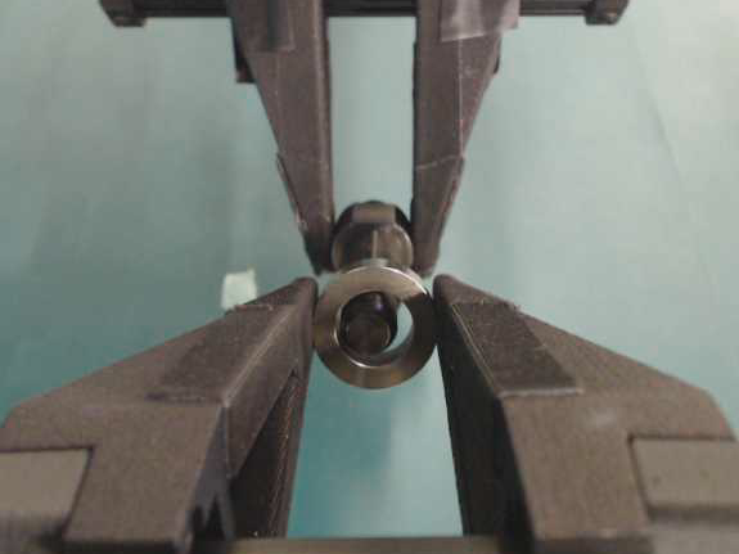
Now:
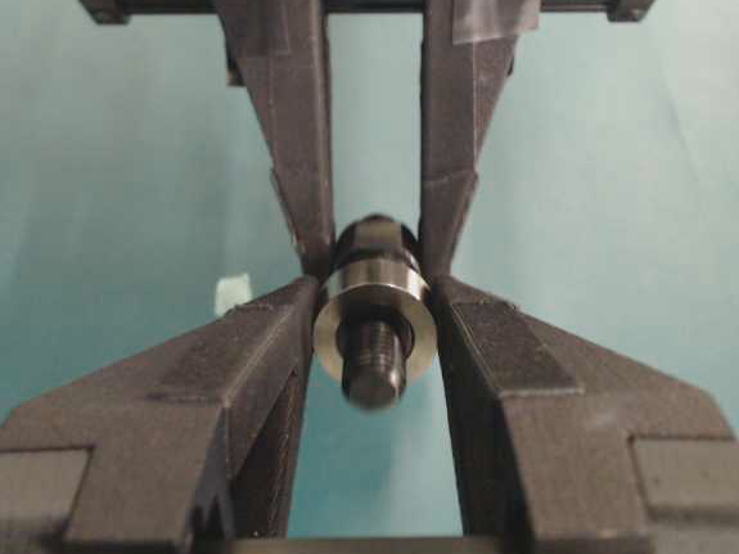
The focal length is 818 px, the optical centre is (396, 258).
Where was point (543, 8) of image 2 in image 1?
[523, 10]
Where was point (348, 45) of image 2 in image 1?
[347, 53]
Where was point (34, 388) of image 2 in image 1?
[51, 368]
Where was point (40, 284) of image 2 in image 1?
[57, 272]
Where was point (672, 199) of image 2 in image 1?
[655, 197]
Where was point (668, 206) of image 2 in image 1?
[651, 203]
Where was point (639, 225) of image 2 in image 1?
[622, 221]
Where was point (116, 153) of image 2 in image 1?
[127, 152]
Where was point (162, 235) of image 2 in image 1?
[171, 228]
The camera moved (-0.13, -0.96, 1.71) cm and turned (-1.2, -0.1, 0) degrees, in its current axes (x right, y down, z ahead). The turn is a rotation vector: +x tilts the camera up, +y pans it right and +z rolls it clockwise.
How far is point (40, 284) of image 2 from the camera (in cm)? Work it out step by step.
Same point in image 1: (57, 272)
Lens distortion: small
With the camera's turn undone = (57, 272) rotated by (1.2, 0.1, 0) degrees = (59, 255)
Disparity in y = 255 - 284 = -29 px
Pixels from centre = 255 - 258 = -3 px
Depth = (focal length × move down - pixels from centre × move ahead) / disparity = (818 × (-0.96) - (-3) × 1.71) / (-29) = (-785.28 - (-5.13)) / (-29) = -780.15 / (-29) = 26.9 cm
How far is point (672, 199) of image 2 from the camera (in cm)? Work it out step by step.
Same point in image 1: (655, 197)
Lens distortion: small
With the camera's turn undone = (655, 197) rotated by (1.2, 0.1, 0) degrees = (657, 180)
Disparity in y = 180 - 199 = -19 px
Pixels from centre = 180 - 258 = -78 px
Depth = (focal length × move down - pixels from centre × move ahead) / disparity = (818 × (-0.96) - (-78) × 1.71) / (-19) = (-785.28 - (-133.38)) / (-19) = -651.9 / (-19) = 34.3 cm
